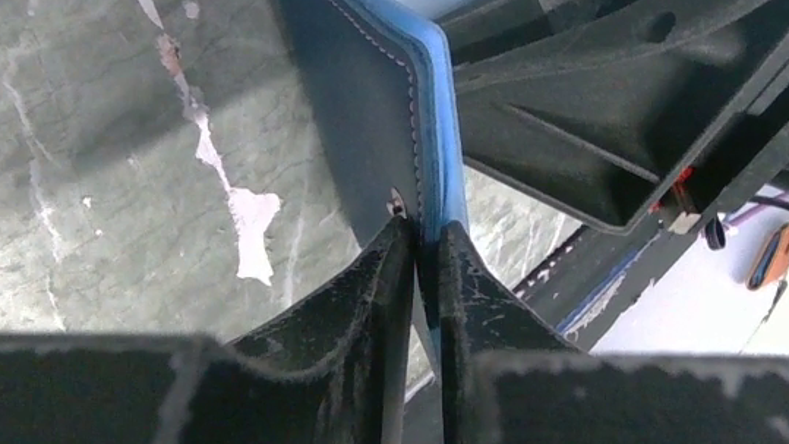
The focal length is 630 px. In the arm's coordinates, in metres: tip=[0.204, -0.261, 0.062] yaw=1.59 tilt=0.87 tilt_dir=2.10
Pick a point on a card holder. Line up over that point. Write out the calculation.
Card holder: pixel (359, 90)
Going straight down, the gripper lands at: (367, 190)
Gap right in the image ≈ 0.001 m
Gap up in the image ≈ 0.027 m
Image right, in the arm's axes = (cos(yaw), sin(yaw)) = (cos(1.59), sin(1.59)) = (-0.019, 1.000)
Image up, in the arm's axes = (-sin(yaw), cos(yaw)) = (-1.000, -0.019)
Move = gap right × image right + gap up × image up = 0.001 × (-0.019, 1.000) + 0.027 × (-1.000, -0.019) = (-0.027, 0.000) m
Goal = tip + move = (0.204, -0.261) + (-0.027, 0.000) = (0.177, -0.261) m
Length of the move = √((-0.027)² + 0.000²) = 0.027 m
Already lined up (within 0.02 m)? 0.027 ≥ 0.02, so no
